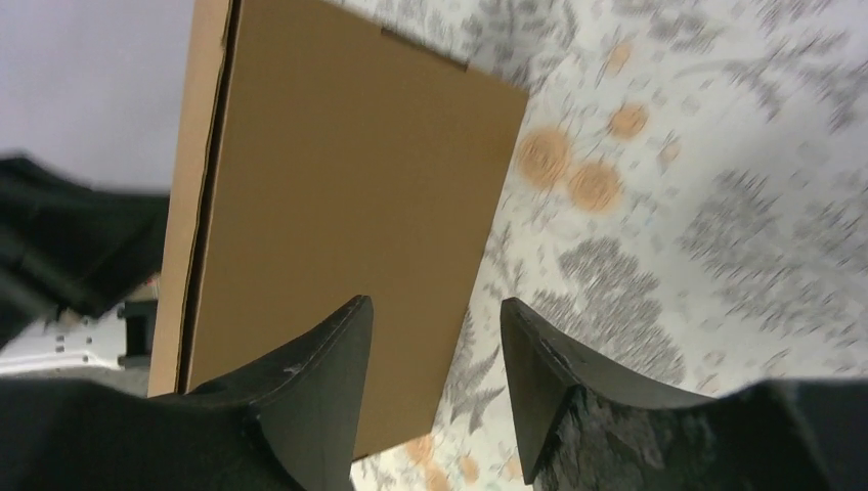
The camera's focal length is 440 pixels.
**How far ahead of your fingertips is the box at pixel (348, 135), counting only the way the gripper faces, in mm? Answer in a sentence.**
Along the gripper's pointing direction, the box at pixel (348, 135) lies ahead of the fingertips by 93 mm.

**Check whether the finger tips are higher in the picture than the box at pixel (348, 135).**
No.

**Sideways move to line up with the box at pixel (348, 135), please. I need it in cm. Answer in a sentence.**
Relative to the jaws, the side-to-side position of the box at pixel (348, 135) is 4 cm to the left.

